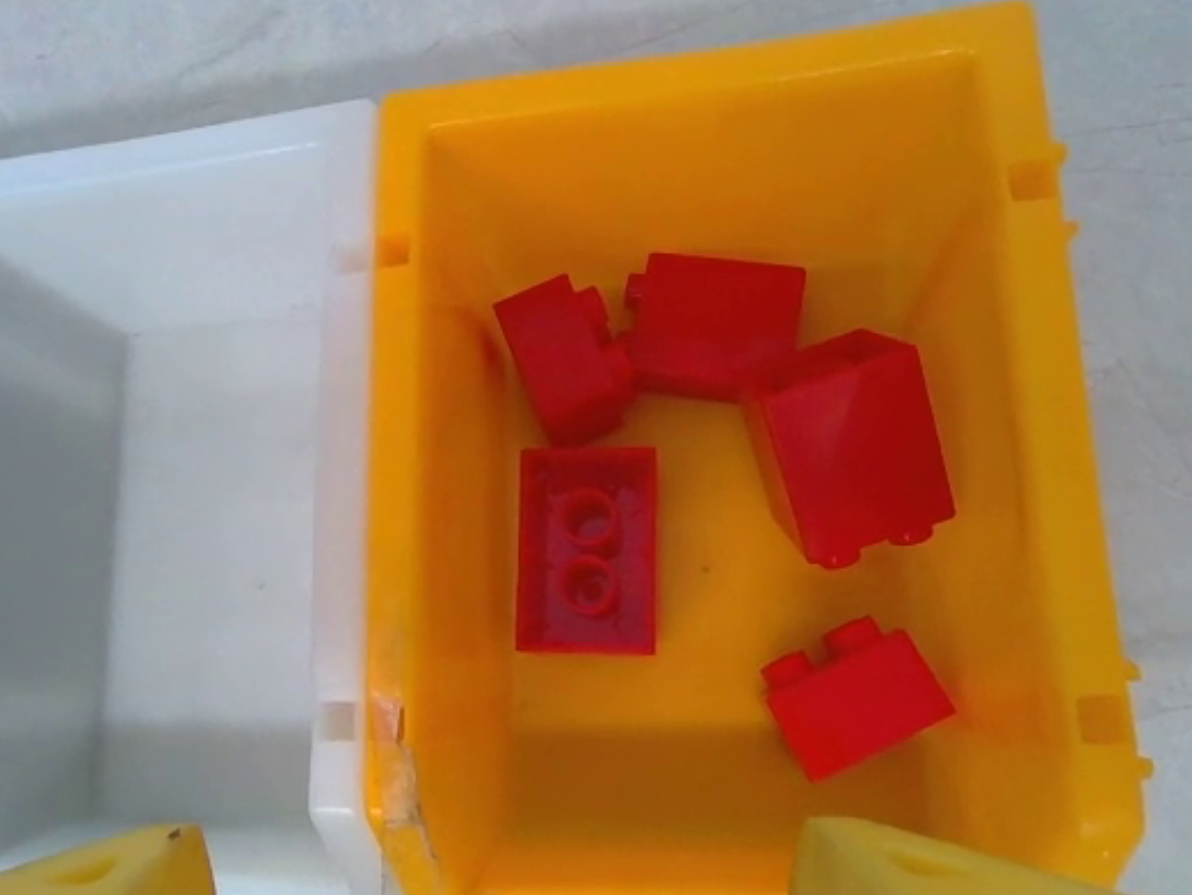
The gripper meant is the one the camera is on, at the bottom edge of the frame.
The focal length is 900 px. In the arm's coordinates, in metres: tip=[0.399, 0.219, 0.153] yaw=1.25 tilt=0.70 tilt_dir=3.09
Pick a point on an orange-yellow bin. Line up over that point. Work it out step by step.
Orange-yellow bin: pixel (583, 813)
Going straight down, the gripper lands at: (615, 784)
Gap right in the image ≈ -0.008 m
Gap up in the image ≈ -0.007 m
Image right, in the arm's axes = (cos(yaw), sin(yaw)) = (cos(1.25), sin(1.25)) = (0.315, 0.949)
Image up, in the arm's axes = (-sin(yaw), cos(yaw)) = (-0.949, 0.315)
Move = gap right × image right + gap up × image up = -0.008 × (0.315, 0.949) + (-0.007) × (-0.949, 0.315) = (0.004, -0.010) m
New position = tip + move = (0.399, 0.219) + (0.004, -0.010) = (0.403, 0.209) m
Length of the move = √(0.004² + (-0.010)²) = 0.011 m
Lined up before the move (within 0.02 m)? 0.011 < 0.02, so yes
